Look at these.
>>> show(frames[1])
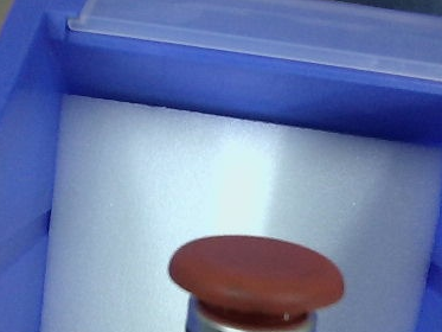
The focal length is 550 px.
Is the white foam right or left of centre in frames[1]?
left
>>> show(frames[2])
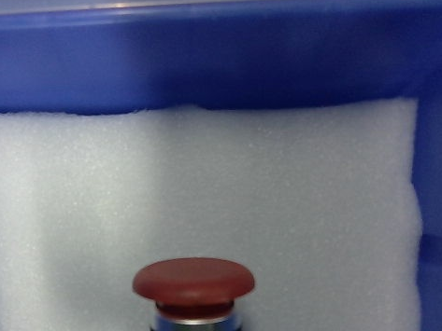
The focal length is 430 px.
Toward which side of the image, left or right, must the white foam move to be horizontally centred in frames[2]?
left
